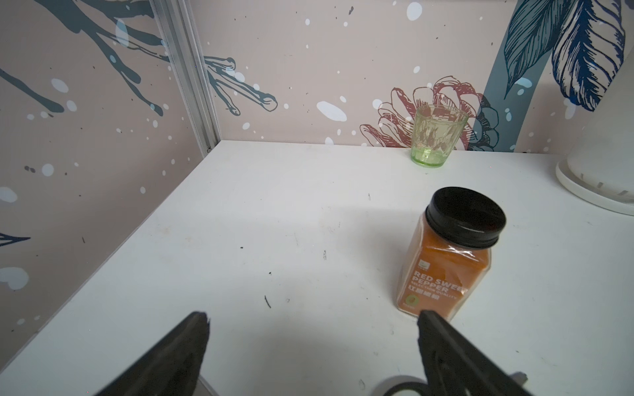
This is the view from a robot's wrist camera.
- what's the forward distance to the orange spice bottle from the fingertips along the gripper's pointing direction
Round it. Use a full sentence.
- In the pointing direction, the distance still to close between the jaws and the orange spice bottle is 5 cm.
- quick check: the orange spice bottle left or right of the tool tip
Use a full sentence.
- Horizontally, the orange spice bottle is offset from the gripper to the right.
